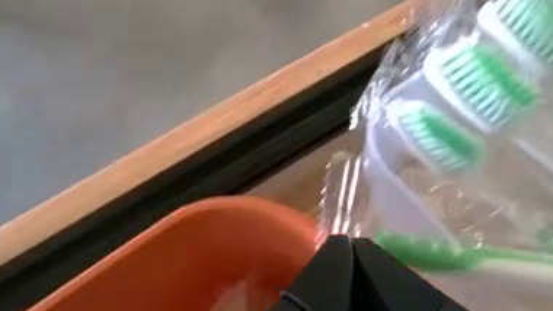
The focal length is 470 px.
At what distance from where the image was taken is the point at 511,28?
129mm

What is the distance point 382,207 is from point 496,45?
55 mm

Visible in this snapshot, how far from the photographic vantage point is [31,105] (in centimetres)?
122.3

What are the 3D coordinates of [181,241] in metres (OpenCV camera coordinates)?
(-0.025, 0.023, 0.127)

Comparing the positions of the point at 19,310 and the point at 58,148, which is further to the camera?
the point at 58,148

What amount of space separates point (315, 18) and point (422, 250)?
1.22 metres

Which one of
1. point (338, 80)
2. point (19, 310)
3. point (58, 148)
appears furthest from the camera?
point (58, 148)

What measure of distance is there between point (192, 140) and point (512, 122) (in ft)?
0.41

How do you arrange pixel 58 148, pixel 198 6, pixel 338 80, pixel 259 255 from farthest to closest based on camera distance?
pixel 198 6, pixel 58 148, pixel 338 80, pixel 259 255

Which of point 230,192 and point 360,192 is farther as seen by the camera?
point 230,192

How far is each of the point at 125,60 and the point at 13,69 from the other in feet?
0.95

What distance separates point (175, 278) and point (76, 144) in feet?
3.71

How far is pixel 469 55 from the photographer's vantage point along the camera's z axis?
12.9 centimetres

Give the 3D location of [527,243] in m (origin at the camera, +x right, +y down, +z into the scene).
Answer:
(0.072, 0.025, 0.129)

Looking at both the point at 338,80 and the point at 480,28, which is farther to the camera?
the point at 338,80

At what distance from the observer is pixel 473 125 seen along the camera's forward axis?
0.428 ft

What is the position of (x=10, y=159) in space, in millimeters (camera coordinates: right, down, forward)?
(-634, 11, 1165)

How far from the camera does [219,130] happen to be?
0.666ft

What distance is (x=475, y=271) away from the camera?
0.12 meters

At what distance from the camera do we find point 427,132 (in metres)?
0.13

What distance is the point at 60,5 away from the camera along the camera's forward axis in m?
1.35

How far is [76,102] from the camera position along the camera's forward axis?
1.22m

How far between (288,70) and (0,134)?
1.19 meters
